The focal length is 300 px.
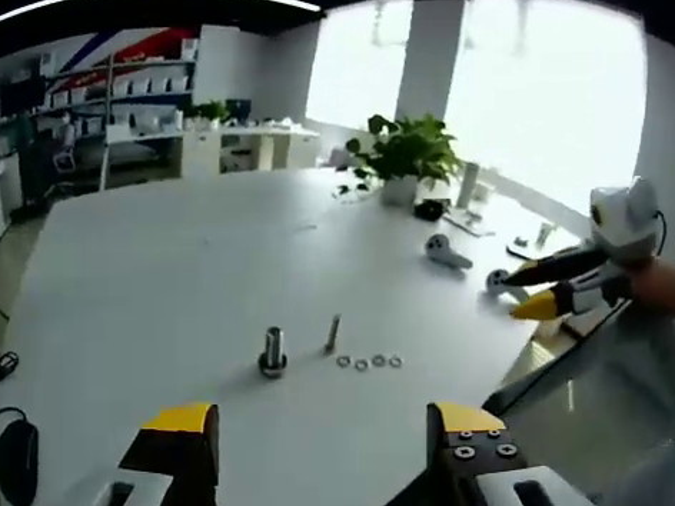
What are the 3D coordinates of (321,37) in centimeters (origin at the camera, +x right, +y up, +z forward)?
(-18.4, 319.7, 366.3)

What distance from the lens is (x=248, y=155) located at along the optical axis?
4577 millimetres

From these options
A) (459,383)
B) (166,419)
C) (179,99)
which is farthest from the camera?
(179,99)

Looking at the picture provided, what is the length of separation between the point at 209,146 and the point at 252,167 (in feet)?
4.330

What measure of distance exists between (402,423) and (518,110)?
2.797m

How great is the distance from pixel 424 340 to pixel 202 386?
1.085 ft

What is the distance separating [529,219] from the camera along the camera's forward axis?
1491 millimetres

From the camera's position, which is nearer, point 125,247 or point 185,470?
point 185,470

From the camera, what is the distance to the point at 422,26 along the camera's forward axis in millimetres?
2324

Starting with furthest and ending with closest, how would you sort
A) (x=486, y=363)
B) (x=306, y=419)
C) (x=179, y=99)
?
(x=179, y=99) > (x=486, y=363) > (x=306, y=419)

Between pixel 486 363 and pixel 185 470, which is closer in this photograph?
pixel 185 470

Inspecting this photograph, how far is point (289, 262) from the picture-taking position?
23.71 inches

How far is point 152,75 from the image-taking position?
12.036ft

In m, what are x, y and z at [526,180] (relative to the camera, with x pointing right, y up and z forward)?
(1.665, 0.655, 2.236)

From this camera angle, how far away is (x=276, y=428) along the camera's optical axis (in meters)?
0.281

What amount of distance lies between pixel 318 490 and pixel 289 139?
3568mm

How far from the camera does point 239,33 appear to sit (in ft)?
13.729

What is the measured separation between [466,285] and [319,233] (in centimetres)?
37.9

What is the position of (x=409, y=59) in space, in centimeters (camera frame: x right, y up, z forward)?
(74.5, 194.2, 252.6)

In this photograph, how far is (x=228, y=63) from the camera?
169.78 inches

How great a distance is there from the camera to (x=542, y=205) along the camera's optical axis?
7.129ft

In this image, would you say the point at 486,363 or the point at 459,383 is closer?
the point at 459,383

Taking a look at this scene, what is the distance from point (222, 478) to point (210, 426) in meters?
0.209
